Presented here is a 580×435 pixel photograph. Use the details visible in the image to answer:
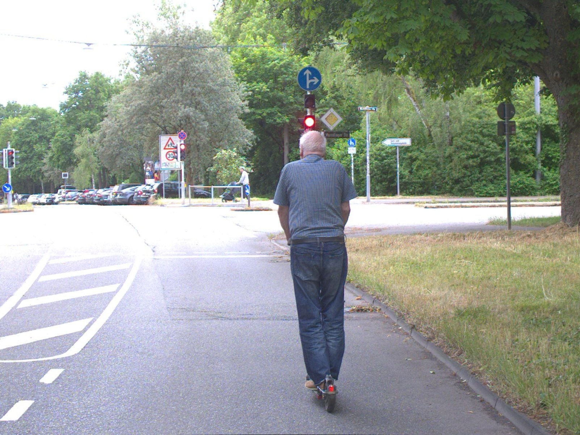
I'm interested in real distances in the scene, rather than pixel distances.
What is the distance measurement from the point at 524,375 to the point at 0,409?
3570 millimetres

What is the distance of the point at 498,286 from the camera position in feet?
46.4

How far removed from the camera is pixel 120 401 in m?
8.80

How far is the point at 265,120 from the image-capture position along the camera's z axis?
79.4 metres

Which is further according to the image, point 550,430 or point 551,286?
point 551,286

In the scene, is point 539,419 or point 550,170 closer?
point 539,419

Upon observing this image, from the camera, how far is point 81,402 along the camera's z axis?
878cm

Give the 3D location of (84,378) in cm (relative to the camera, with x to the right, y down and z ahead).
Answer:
(-161, 126, 972)

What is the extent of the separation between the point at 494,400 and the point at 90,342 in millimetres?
4730

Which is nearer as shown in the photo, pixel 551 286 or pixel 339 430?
pixel 339 430

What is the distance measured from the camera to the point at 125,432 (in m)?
7.74

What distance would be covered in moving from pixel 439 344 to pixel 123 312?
4785 mm

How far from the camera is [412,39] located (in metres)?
25.2

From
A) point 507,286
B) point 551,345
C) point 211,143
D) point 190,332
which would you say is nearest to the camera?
point 551,345

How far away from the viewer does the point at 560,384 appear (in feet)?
27.2

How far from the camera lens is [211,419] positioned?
823cm

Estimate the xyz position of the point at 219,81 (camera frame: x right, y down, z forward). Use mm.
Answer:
(-3930, -7544, 69221)

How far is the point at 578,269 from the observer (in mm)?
15787

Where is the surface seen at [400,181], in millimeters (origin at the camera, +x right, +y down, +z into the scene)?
(5601, -1800, 62791)

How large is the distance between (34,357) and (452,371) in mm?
3700

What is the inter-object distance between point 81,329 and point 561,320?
5.05 meters

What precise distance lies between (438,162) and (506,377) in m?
53.5

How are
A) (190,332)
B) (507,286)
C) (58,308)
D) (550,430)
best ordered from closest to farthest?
(550,430) → (190,332) → (507,286) → (58,308)
